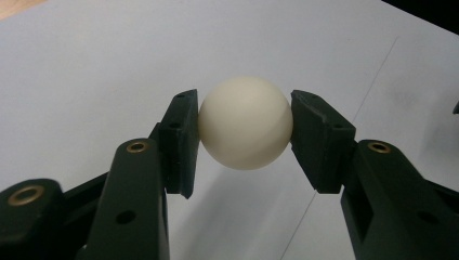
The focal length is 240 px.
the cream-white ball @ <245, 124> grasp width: 40 mm
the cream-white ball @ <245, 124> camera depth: 92 mm
